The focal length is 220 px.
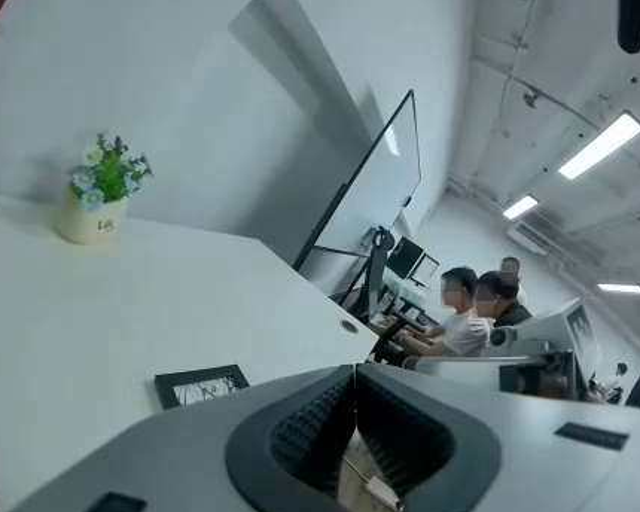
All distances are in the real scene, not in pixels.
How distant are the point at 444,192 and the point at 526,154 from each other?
2307mm

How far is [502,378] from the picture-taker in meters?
0.108

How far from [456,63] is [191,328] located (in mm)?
2413

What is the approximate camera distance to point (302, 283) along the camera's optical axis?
75.6 cm

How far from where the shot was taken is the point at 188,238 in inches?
22.26

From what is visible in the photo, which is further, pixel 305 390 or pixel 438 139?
pixel 438 139

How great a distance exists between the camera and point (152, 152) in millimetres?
566

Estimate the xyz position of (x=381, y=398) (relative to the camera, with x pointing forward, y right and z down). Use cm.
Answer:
(8.0, 2.4, 5.8)

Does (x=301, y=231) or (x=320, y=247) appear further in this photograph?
(x=301, y=231)

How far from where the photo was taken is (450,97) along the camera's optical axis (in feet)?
5.574

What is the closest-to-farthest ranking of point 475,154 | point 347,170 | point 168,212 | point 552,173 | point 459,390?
point 459,390, point 168,212, point 347,170, point 552,173, point 475,154

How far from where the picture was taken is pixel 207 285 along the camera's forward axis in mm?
443

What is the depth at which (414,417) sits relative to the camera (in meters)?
0.061

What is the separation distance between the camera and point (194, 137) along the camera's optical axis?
638 millimetres

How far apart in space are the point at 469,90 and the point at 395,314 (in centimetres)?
269.0

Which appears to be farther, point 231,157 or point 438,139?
point 438,139

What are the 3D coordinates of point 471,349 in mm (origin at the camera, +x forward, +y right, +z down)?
(1098, 883, 562)

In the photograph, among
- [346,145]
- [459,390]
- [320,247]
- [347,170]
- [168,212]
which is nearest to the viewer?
[459,390]

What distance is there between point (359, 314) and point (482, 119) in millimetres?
2936

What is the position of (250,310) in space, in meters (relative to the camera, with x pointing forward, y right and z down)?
(0.453, -0.143, 0.111)

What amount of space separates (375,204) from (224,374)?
127.4 cm

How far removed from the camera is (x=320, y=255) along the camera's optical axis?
1839 millimetres

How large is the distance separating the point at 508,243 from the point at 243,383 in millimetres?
5529
